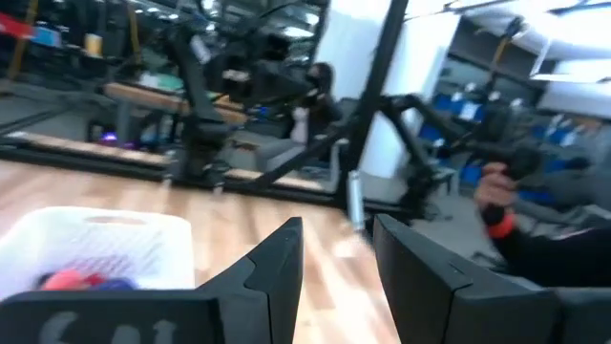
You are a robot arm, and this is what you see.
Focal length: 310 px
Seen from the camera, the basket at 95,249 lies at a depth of 366 millimetres.
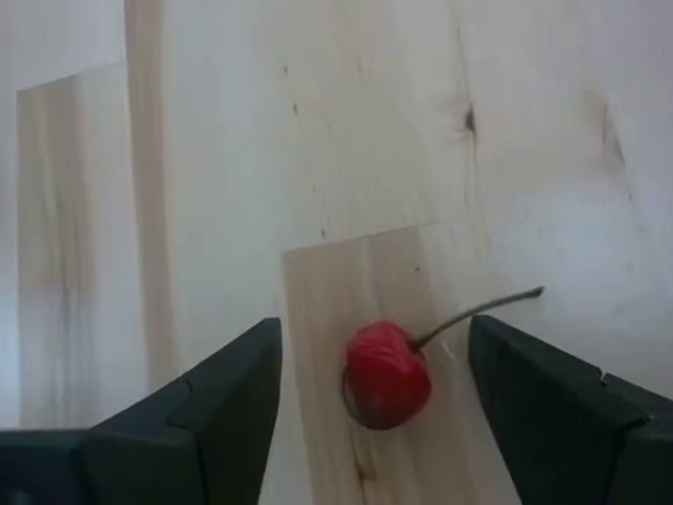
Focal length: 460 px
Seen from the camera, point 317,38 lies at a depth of 132 millimetres.
